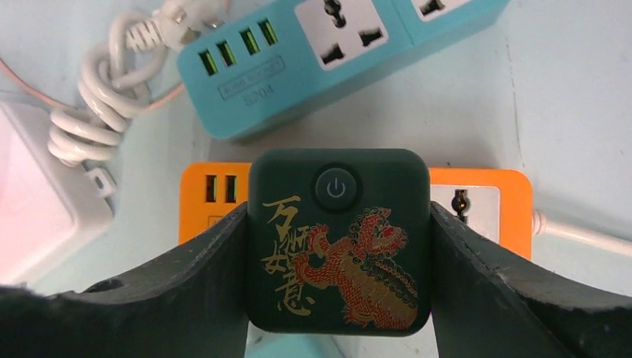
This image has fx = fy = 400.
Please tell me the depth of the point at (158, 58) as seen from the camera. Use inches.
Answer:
I'd say 8.1 inches.
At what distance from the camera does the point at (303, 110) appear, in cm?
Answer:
The point at (303, 110) sits about 18.9 centimetres away.
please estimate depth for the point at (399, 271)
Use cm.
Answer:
Depth: 10.8 centimetres.
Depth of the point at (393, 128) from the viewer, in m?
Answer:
Maybe 0.196 metres.
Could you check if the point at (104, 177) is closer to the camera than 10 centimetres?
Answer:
No
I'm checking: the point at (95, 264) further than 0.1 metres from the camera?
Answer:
Yes
